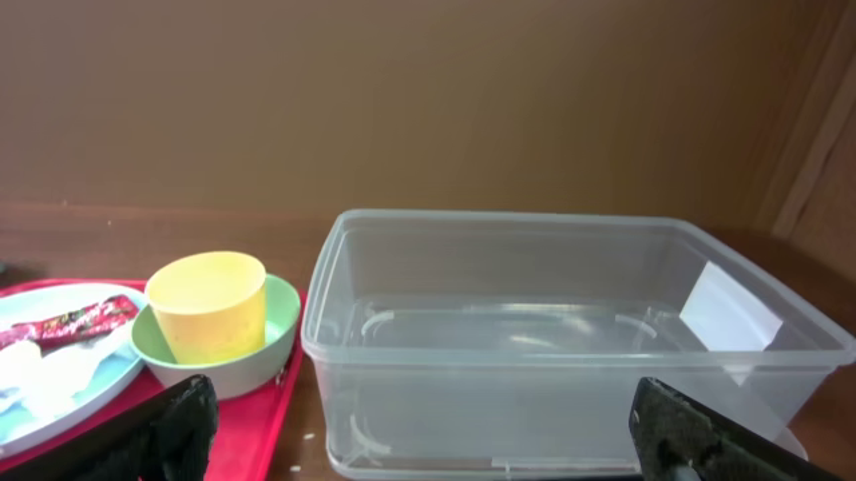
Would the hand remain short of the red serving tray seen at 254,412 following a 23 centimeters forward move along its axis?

no

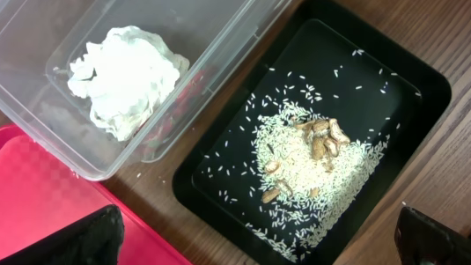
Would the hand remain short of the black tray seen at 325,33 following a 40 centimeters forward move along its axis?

no

